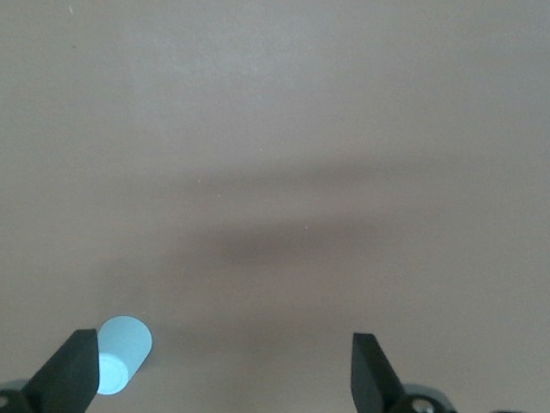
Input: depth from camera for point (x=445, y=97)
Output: around 55.2 cm
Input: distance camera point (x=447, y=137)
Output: around 56.4 cm
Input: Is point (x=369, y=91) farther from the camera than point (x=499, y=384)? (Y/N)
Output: N
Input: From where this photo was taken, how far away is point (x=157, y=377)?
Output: around 62.1 cm
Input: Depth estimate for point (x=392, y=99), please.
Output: around 54.9 cm
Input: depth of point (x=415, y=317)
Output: around 62.1 cm
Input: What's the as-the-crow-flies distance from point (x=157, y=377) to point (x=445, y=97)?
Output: around 55.1 cm
